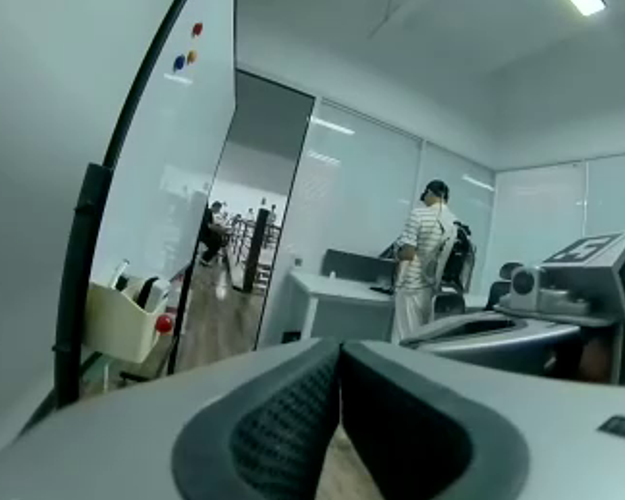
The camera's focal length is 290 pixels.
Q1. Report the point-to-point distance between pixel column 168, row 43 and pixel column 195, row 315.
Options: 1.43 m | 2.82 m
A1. 2.82 m

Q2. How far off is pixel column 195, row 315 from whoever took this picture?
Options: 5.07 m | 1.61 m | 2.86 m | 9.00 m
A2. 2.86 m

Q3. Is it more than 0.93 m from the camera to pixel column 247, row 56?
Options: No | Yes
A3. Yes

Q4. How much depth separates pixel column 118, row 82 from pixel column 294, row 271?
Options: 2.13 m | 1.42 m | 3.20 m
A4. 1.42 m

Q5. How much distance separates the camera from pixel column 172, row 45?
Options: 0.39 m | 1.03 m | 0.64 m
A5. 0.39 m

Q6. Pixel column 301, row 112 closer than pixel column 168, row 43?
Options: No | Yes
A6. No

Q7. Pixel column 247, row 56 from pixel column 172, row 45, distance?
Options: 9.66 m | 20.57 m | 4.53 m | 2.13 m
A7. 2.13 m

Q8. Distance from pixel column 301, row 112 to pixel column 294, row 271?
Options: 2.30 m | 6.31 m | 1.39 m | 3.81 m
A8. 2.30 m

